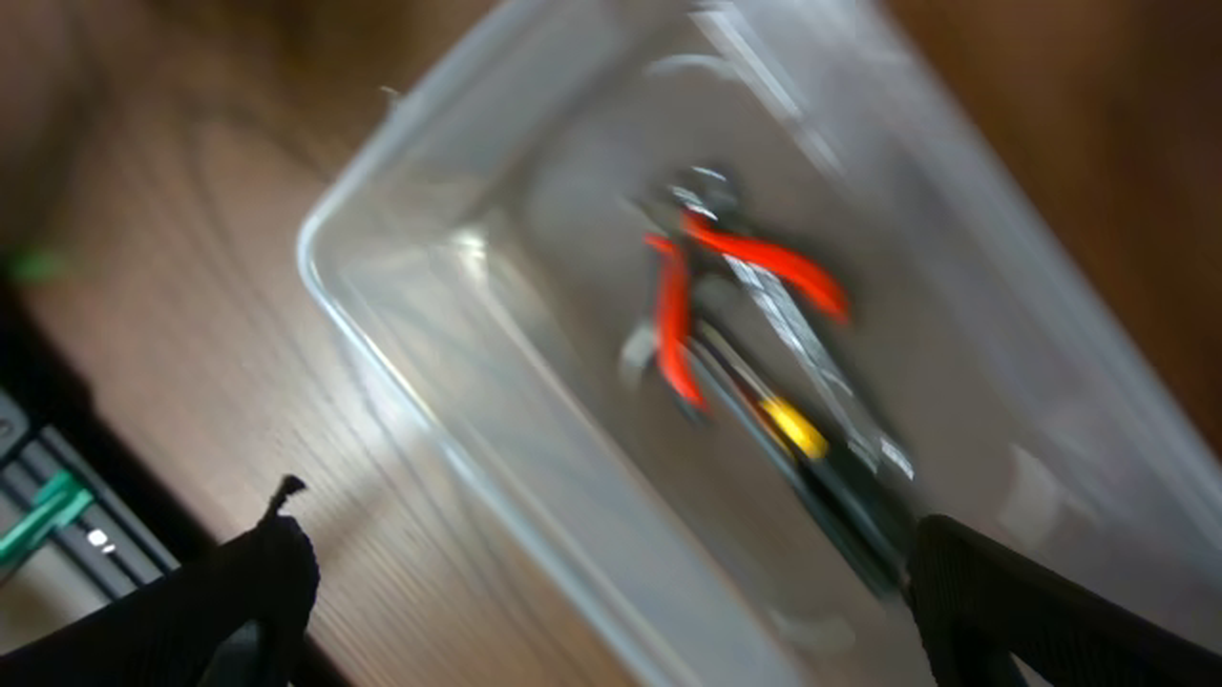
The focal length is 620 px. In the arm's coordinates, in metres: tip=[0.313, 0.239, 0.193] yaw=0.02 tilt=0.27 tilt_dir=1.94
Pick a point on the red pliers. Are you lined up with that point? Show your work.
Red pliers: pixel (804, 275)
Spot straight below the gripper: (649, 340)
Gap right in the picture ≈ 0.069 m
Gap up in the picture ≈ 0.033 m
Picture right, in the arm's axes = (cos(yaw), sin(yaw)) = (cos(0.02), sin(0.02)) = (1.000, 0.020)
Picture up, in the arm's axes = (-sin(yaw), cos(yaw)) = (-0.020, 1.000)
Move = gap right * picture right + gap up * picture up = 0.069 * (1.000, 0.020) + 0.033 * (-0.020, 1.000) = (0.068, 0.034) m
Target = tip + move = (0.313, 0.239) + (0.068, 0.034) = (0.381, 0.273) m
Length of the move = sqrt(0.068^2 + 0.034^2) = 0.076 m
Lined up (within 0.02 m)? 0.076 >= 0.02, so no
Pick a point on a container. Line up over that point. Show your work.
Container: pixel (478, 270)
Spot straight below the gripper: (649, 340)
Gap right in the picture ≈ -0.082 m
Gap up in the picture ≈ 0.033 m
Picture right, in the arm's axes = (cos(yaw), sin(yaw)) = (cos(0.02), sin(0.02)) = (1.000, 0.020)
Picture up, in the arm's axes = (-sin(yaw), cos(yaw)) = (-0.020, 1.000)
Move = gap right * picture right + gap up * picture up = -0.082 * (1.000, 0.020) + 0.033 * (-0.020, 1.000) = (-0.083, 0.031) m
Target = tip + move = (0.313, 0.239) + (-0.083, 0.031) = (0.230, 0.270) m
Length of the move = sqrt((-0.083)^2 + 0.031^2) = 0.089 m
Lined up already (within 0.02 m)? 0.089 >= 0.02, so no
